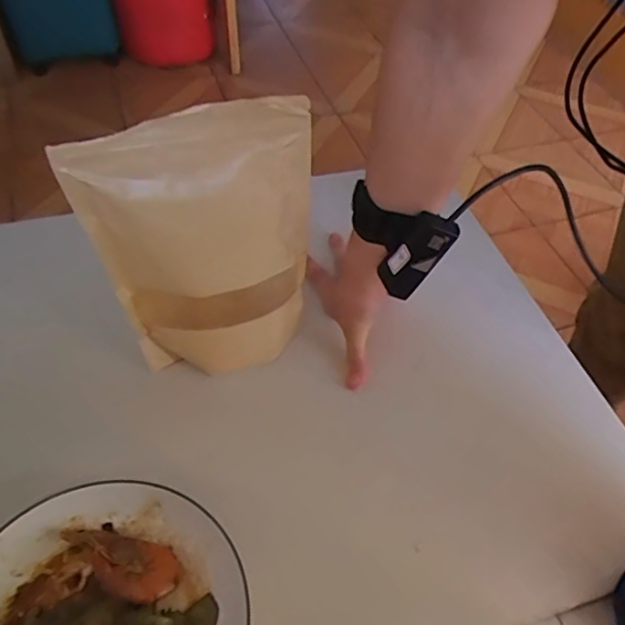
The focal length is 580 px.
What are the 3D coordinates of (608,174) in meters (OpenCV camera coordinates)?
(0.814, -0.379, 1.588)

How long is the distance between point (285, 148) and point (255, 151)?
0.022 meters

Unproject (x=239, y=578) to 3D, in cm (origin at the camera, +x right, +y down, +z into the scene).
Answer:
(-5.4, 19.6, 41.9)

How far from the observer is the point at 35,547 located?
425 mm

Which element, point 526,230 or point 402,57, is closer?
point 402,57

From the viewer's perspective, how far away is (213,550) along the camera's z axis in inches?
16.97

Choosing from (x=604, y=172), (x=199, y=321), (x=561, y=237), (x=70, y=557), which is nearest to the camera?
(x=70, y=557)

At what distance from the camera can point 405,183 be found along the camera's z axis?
432 mm

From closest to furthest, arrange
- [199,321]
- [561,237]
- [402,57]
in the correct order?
[402,57] → [199,321] → [561,237]

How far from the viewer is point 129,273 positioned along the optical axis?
18.05 inches

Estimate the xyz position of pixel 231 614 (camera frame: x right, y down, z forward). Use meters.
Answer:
(-0.058, 0.216, 0.404)

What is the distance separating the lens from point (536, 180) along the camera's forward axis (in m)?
1.470

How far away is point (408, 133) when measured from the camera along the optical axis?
1.335 ft

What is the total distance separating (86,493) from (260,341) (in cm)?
19.2

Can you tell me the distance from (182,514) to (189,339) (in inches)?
5.84

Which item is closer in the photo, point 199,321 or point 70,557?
point 70,557

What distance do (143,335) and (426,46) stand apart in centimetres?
33.0

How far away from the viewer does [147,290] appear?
0.470 m

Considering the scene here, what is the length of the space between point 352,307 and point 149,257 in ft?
0.612

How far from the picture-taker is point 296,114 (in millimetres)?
409

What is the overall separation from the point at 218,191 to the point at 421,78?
162 mm

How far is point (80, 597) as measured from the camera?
0.398m

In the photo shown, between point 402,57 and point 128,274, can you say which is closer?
point 402,57
